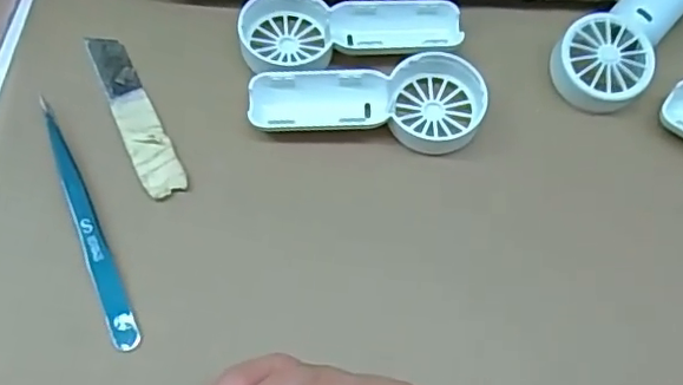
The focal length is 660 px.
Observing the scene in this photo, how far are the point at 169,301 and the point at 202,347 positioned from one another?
0.025 meters

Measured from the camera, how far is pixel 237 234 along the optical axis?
0.302 meters

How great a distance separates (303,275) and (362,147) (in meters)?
0.070

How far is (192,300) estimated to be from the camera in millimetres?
286

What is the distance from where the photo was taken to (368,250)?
0.303 metres

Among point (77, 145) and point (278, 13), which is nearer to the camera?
point (77, 145)

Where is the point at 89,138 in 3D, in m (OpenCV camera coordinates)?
(-0.119, -0.025, 0.314)

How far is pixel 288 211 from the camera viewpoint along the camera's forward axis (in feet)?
1.013

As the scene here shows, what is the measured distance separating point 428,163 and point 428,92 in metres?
0.039

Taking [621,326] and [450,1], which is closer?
[621,326]

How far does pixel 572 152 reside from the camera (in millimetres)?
317

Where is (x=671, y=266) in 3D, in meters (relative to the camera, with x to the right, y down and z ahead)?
(0.158, 0.035, 0.313)

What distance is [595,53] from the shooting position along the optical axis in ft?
1.065

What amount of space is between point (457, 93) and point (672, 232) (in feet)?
0.404

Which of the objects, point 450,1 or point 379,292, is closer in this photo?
point 379,292

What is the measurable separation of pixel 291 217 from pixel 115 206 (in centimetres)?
7.9

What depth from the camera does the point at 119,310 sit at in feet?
0.915

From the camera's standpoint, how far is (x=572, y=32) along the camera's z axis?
329mm

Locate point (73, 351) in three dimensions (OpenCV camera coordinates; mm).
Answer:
(-108, 64, 271)

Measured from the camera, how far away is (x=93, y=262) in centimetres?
28.5
